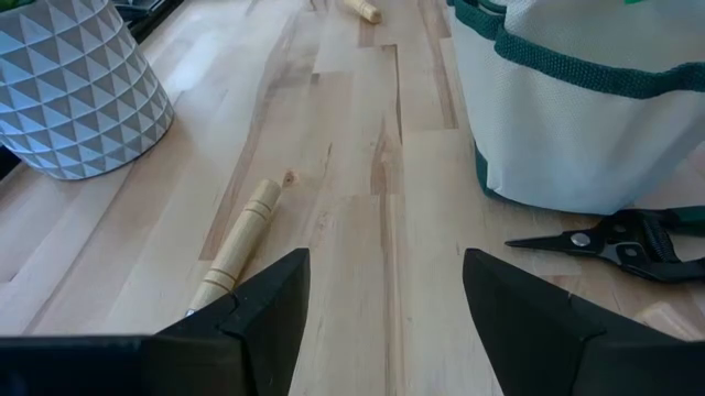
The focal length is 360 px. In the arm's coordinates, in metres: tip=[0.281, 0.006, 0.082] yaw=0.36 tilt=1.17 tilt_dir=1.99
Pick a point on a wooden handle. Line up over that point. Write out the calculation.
Wooden handle: pixel (218, 282)
Going straight down, the gripper lands at: (402, 369)
Offset right in the picture ≈ -0.095 m
Offset up in the picture ≈ 0.044 m
Picture right, in the arm's axes = (cos(yaw), sin(yaw)) = (cos(0.36), sin(0.36)) = (0.936, 0.352)
Picture up, in the arm's axes = (-sin(yaw), cos(yaw)) = (-0.352, 0.936)
Move = offset right × picture right + offset up × picture up = -0.095 × (0.936, 0.352) + 0.044 × (-0.352, 0.936) = (-0.104, 0.008) m
Goal = tip + move = (0.281, 0.006) + (-0.104, 0.008) = (0.177, 0.014) m
Distance to move = √((-0.104)² + 0.008²) = 0.104 m
Lined up already (within 0.02 m)? 0.104 ≥ 0.02, so no
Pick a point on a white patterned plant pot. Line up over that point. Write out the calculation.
White patterned plant pot: pixel (86, 111)
Going straight down, the gripper lands at: (402, 369)
Offset right in the picture ≈ -0.219 m
Offset up in the picture ≈ 0.174 m
Picture right, in the arm's axes = (cos(yaw), sin(yaw)) = (cos(0.36), sin(0.36)) = (0.936, 0.352)
Picture up, in the arm's axes = (-sin(yaw), cos(yaw)) = (-0.352, 0.936)
Move = offset right × picture right + offset up × picture up = -0.219 × (0.936, 0.352) + 0.174 × (-0.352, 0.936) = (-0.266, 0.086) m
Goal = tip + move = (0.281, 0.006) + (-0.266, 0.086) = (0.015, 0.092) m
Distance to move = √((-0.266)² + 0.086²) = 0.280 m
Lined up already (within 0.02 m)? 0.280 ≥ 0.02, so no
